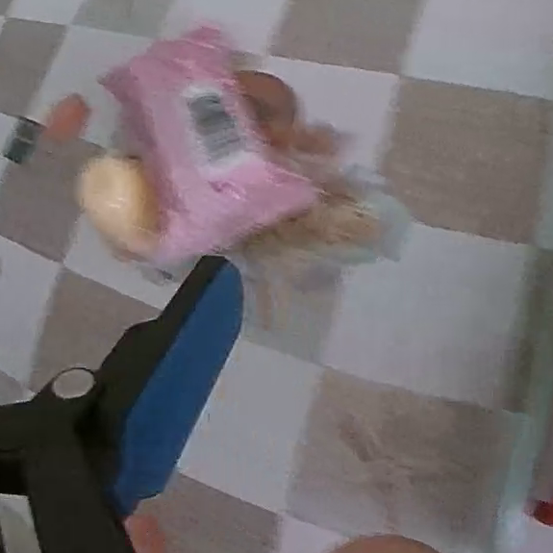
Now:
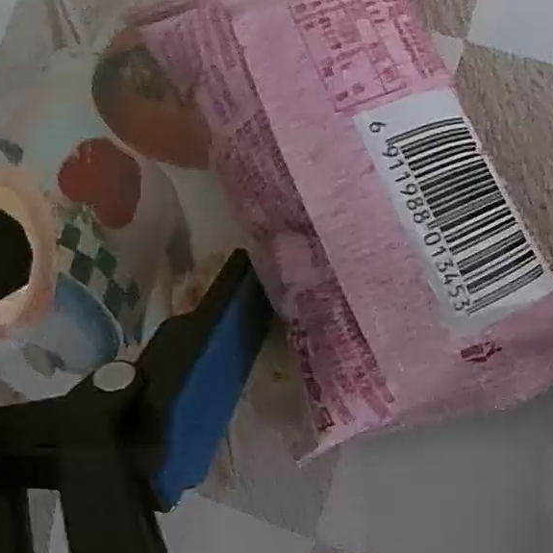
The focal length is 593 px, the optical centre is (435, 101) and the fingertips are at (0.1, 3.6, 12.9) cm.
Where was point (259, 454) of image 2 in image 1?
[290, 309]
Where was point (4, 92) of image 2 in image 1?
[132, 127]
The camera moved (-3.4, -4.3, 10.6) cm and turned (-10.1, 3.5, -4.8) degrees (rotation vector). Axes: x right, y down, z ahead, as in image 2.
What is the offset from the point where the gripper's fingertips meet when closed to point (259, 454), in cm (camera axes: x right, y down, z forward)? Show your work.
In image 1: (290, 309)
Lens distortion: too large to triangulate
Depth ≈ 11.2 cm
Right of the camera ≈ -4.0 cm
Down from the camera ≈ 7.9 cm
From the fingertips = (right, down, depth) - fingertips = (-4.0, 7.9, 11.2) - (0.1, 3.6, 12.9) = (-4.1, 4.3, -1.7) cm
Between the fingers? no
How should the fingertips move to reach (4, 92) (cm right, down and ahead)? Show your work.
In image 1: (132, 127)
Lens distortion: significant, but it mostly cancels in the depth
Corrected for the turn = (132, 127) rotated by (10.1, -3.5, 4.8) degrees = (84, -7)
Shift in y = -7 - 92 = -99 px
Pixels from centre = -7 - 101 = -108 px
Depth = (focal length · move down - pixels from centre · move ahead) / shift = (593 · (-4.3) - (-108) · 10.6) / (-99) = (-2549.9 - (-1144.8)) / (-99) = -1405.1 / (-99) = 14.2 cm
Right of the camera ≈ -12.8 cm
Down from the camera ≈ -0.3 cm
From the fingertips = (right, down, depth) - fingertips = (-12.8, -0.3, 14.2) - (0.1, 3.6, 12.9) = (-12.9, -3.9, 1.3) cm
Between the fingers? no
